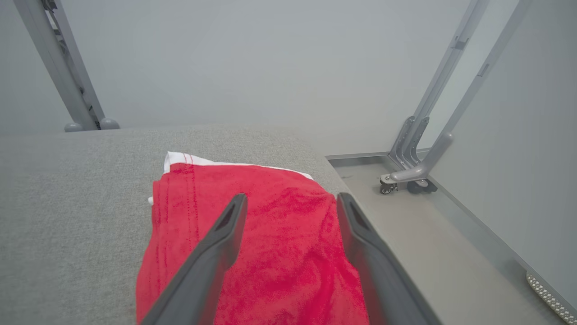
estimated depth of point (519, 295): 58.0 cm
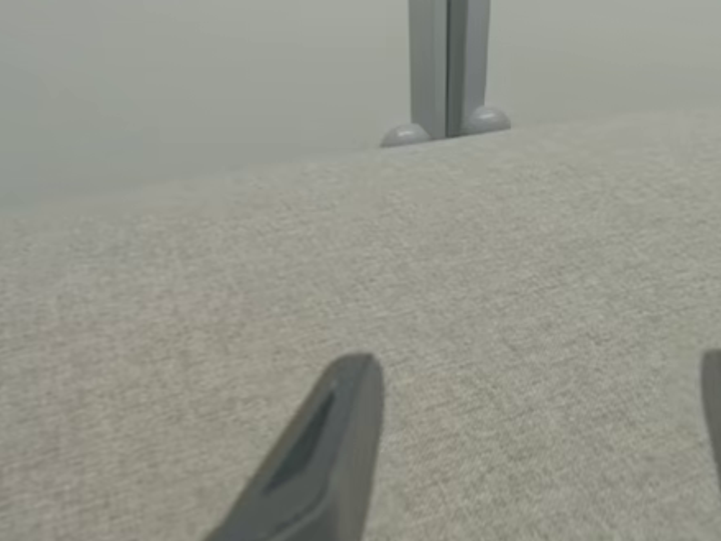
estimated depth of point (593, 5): 62.9 cm
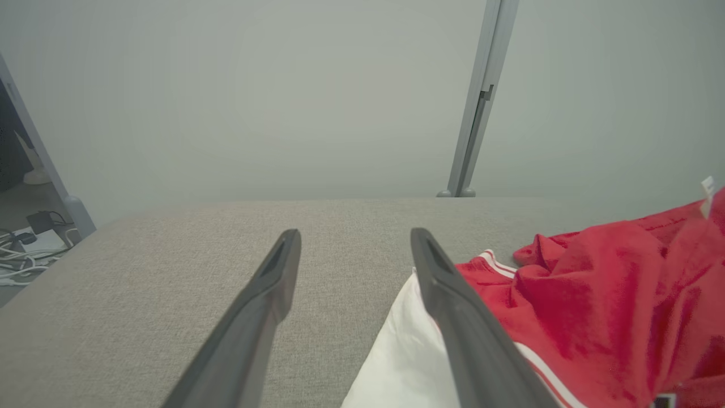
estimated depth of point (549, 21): 56.3 cm
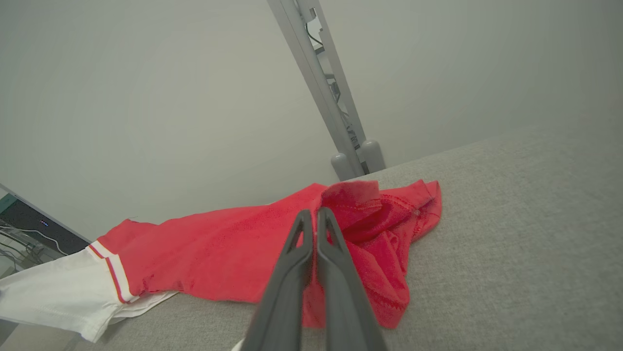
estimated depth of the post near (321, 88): 45.0 cm
